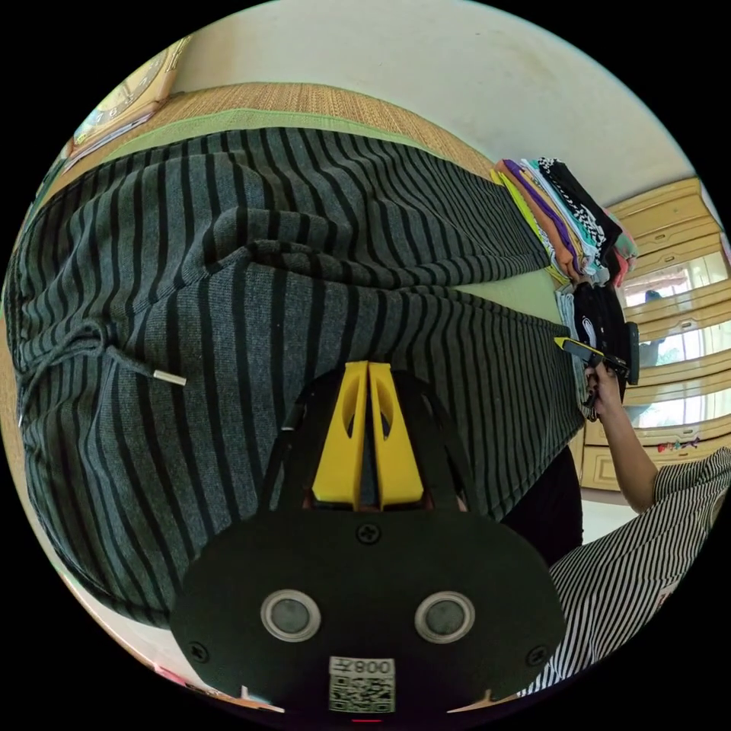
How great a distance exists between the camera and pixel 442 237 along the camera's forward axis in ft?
0.923

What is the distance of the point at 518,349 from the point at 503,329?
6.0 centimetres

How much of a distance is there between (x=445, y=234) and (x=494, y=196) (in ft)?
1.459

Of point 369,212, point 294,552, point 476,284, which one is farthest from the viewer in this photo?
point 476,284

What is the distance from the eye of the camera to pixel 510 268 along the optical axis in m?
0.374

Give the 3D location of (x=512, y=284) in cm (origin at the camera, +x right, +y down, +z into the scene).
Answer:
(33.0, -19.8, 39.9)

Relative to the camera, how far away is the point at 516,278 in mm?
418

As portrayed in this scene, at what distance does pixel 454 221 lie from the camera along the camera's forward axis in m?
0.324

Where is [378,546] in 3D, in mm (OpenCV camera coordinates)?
(3, 45, 44)

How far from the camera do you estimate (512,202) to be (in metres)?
0.506

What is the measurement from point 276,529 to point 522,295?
23.34 inches

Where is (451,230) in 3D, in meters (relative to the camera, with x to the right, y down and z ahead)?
(0.134, -0.226, 0.285)

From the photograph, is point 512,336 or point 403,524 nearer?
point 403,524

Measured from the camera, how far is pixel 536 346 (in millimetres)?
387

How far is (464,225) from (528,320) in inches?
9.46

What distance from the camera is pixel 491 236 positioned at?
0.379 meters

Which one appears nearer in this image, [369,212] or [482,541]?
[482,541]

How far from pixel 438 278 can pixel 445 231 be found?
0.097 m

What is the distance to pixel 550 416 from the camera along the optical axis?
37.6 centimetres

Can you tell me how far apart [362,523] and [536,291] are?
2.302 feet

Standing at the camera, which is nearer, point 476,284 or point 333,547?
point 333,547

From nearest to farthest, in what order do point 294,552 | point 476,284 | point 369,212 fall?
point 294,552 < point 369,212 < point 476,284

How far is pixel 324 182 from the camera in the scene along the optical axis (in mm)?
201
